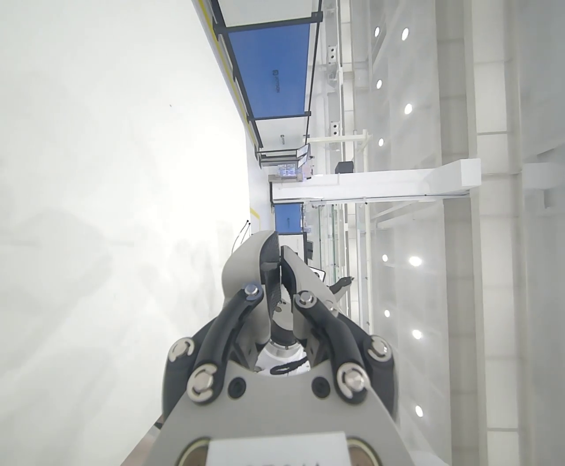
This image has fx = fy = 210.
**Question:** What distance is the surface at column 96, row 163 from the camera at (cm)?
**Answer:** about 15.1 cm

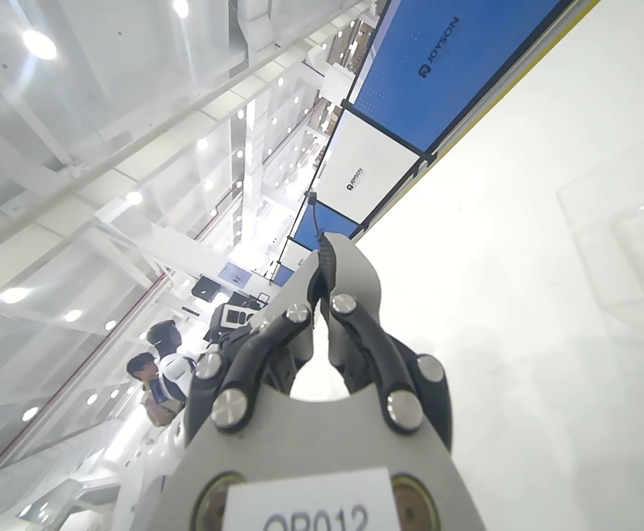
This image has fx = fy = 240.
**Question:** What distance is the surface at column 288, row 172 from the camera at (cm)?
**Answer:** about 919.6 cm

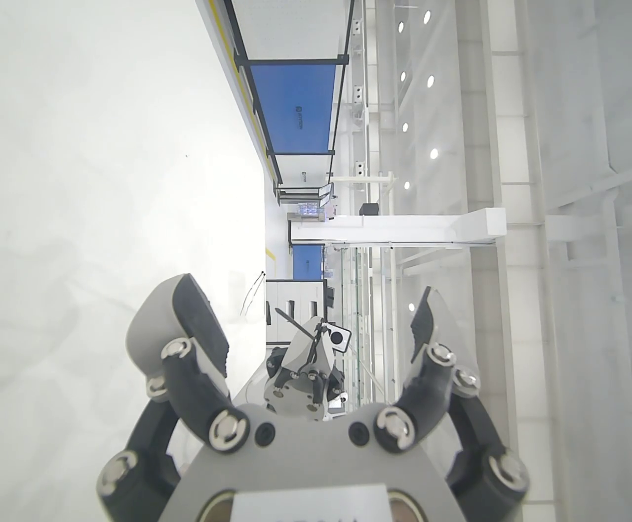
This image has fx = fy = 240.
**Question:** What distance is the surface at column 409, row 285 from the camera at (cm)?
**Answer:** about 438.1 cm

